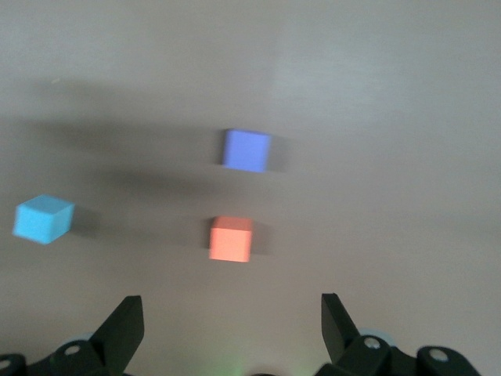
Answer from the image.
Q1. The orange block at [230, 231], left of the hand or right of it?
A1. left

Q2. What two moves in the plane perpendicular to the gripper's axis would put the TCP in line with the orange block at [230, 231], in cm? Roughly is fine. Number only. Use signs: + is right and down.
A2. -2, 5

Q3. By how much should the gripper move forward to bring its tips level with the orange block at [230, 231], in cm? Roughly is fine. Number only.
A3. 35

